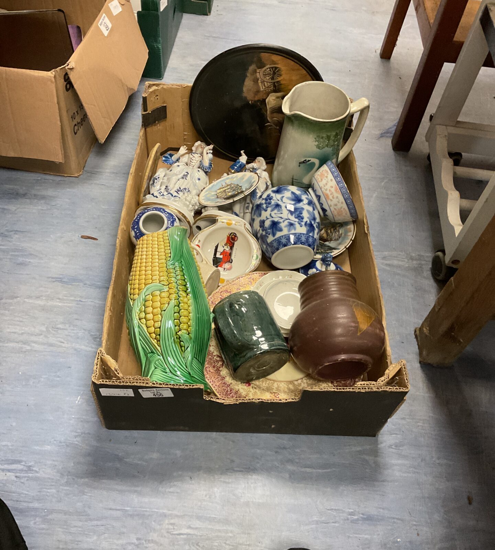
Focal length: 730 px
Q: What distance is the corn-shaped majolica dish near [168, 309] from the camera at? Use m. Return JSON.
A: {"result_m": 0.984}
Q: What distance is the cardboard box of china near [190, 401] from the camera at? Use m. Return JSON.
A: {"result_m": 0.944}
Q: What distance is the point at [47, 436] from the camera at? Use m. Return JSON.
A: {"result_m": 1.021}
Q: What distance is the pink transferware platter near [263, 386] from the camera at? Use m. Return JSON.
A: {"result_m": 1.027}
